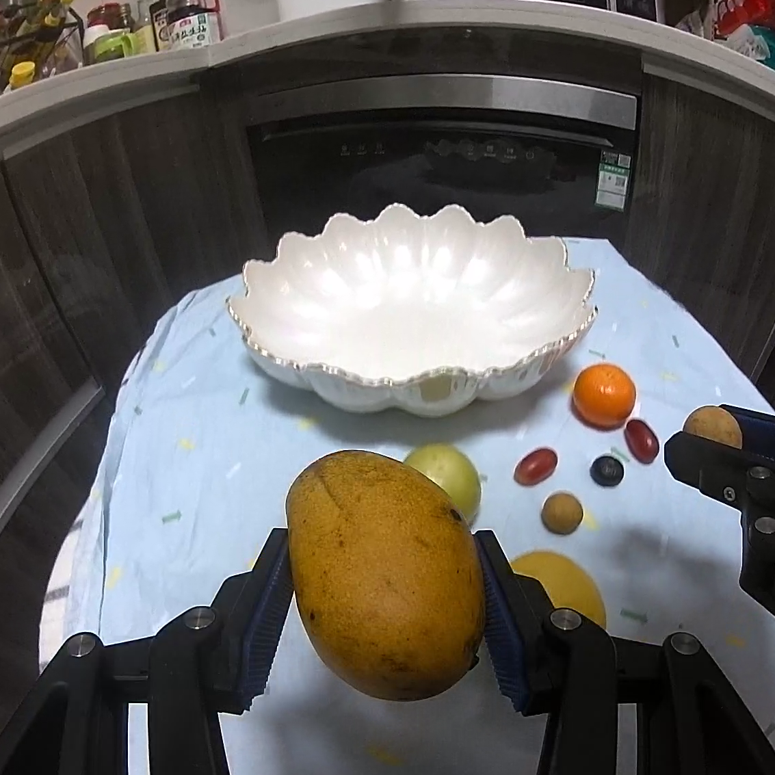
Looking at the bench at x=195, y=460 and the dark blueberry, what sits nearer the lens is the dark blueberry.
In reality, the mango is 0.045m wide.
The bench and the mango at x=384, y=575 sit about 0.224m from each other.
